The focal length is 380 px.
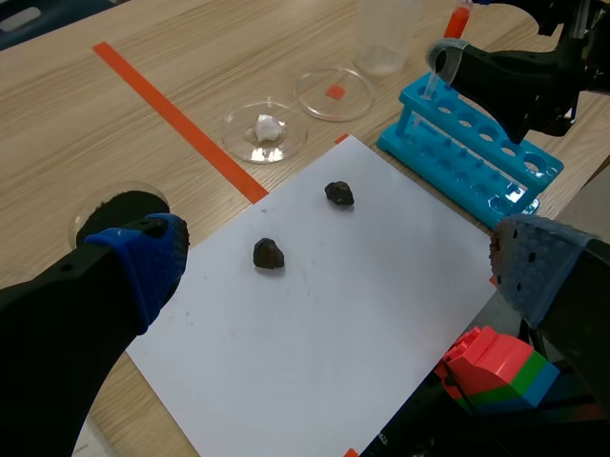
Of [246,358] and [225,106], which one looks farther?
[225,106]

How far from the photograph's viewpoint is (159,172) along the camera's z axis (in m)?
0.37

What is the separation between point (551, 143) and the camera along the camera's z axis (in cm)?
42.0

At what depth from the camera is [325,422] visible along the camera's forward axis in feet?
0.88

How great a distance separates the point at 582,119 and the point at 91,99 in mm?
576

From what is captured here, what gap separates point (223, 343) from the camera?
29.2cm

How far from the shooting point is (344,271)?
0.33 metres

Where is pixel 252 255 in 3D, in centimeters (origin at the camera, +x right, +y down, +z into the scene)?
(-5.0, 1.8, 33.2)

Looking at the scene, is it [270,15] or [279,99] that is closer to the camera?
[279,99]

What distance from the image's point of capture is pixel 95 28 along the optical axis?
49.0 cm

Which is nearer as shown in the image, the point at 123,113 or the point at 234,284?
the point at 234,284

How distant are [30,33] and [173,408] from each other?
1098 mm

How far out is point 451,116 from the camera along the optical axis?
327 mm

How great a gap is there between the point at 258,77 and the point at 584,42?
33.1 cm

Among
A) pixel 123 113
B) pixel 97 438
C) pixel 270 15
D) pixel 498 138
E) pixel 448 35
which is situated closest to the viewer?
pixel 97 438

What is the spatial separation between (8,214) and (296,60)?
0.36m

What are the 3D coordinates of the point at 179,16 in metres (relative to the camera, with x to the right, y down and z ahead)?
(-0.177, -0.302, 0.512)

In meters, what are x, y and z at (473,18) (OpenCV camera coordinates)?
(0.241, -0.318, 0.543)

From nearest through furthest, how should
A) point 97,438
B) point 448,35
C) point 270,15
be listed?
1. point 97,438
2. point 448,35
3. point 270,15

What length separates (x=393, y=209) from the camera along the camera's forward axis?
1.192 feet

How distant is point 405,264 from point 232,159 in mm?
202

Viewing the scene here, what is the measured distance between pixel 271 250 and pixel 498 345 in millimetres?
188

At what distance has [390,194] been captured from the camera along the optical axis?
37.3 cm
